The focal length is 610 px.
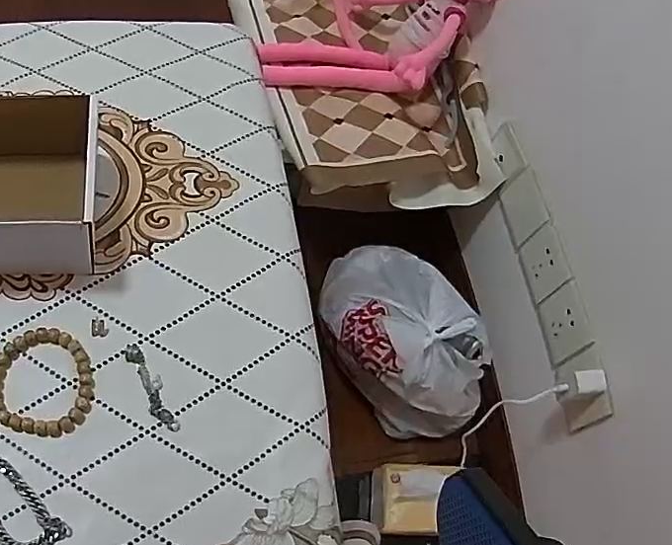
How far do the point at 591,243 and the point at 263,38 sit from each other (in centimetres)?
58.5

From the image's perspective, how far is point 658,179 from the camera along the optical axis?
0.621m

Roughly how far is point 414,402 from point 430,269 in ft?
0.675

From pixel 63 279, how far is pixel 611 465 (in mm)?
659

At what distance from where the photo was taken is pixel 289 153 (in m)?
0.848

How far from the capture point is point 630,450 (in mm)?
662

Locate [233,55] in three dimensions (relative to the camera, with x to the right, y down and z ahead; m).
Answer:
(-0.095, -0.219, 0.582)

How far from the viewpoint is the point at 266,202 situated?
1.646 feet

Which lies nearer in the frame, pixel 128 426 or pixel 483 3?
pixel 128 426

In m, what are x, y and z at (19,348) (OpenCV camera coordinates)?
(-0.215, 0.052, 0.375)

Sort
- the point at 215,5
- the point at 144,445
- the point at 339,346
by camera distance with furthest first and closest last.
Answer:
the point at 215,5 → the point at 339,346 → the point at 144,445

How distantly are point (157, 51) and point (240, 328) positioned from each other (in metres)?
0.302

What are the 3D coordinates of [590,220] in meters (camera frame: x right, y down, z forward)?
(0.330, -0.067, 0.735)

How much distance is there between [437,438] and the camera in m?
0.916

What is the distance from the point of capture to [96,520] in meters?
0.343

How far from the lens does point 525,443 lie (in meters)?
0.852

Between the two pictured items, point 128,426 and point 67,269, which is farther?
point 67,269

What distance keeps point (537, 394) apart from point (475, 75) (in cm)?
48.5

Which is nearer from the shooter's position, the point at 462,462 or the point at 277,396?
the point at 277,396

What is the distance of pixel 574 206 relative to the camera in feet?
2.490

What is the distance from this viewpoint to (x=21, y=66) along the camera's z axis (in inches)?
19.76

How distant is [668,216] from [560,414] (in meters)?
0.309

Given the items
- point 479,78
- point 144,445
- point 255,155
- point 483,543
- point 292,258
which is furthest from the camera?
point 479,78
